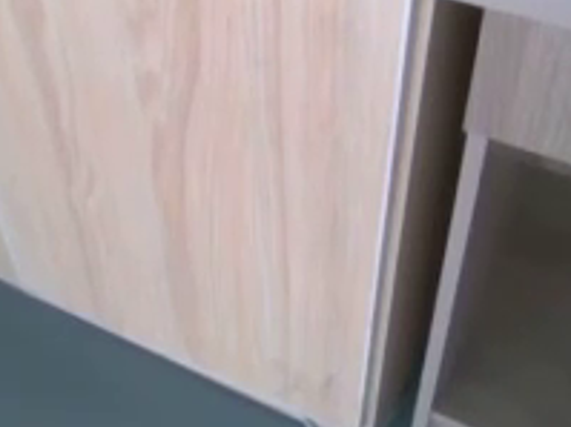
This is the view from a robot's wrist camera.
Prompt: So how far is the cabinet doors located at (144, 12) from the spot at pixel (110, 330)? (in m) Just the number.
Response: 0.567

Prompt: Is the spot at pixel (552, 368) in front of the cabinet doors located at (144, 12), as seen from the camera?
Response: No

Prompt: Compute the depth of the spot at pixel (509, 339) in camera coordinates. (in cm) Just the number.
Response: 106.0

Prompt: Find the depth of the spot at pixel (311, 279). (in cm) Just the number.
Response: 84.6

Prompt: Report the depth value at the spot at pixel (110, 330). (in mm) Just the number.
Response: 1162

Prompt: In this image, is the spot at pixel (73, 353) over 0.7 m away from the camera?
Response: Yes

